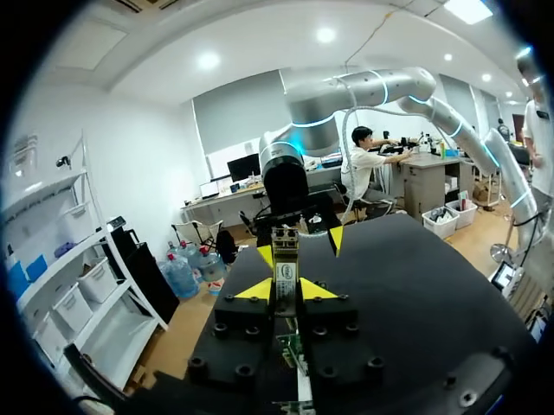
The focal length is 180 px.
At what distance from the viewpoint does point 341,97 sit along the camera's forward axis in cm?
31.7

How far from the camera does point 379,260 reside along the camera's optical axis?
1.425 ft

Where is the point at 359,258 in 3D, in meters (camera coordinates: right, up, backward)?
(0.210, -0.132, -0.474)

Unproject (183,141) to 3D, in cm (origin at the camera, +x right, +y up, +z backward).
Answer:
(-177.0, 121.2, -262.4)

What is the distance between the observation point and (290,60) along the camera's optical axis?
6.722ft

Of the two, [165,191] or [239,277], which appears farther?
[165,191]

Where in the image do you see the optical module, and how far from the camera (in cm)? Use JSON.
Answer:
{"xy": [283, 251], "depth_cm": 10.4}

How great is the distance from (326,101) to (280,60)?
2663 millimetres

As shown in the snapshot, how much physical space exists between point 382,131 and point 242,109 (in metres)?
2.40

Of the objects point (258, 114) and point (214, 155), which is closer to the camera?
point (258, 114)

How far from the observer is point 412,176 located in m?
1.61

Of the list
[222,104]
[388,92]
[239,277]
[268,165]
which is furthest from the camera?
[222,104]

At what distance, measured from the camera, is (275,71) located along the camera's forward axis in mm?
2336

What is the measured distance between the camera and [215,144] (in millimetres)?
2847

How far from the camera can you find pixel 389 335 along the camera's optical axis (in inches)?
8.91

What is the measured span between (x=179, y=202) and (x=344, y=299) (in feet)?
9.20

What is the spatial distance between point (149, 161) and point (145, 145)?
225 mm

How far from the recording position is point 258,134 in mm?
2749
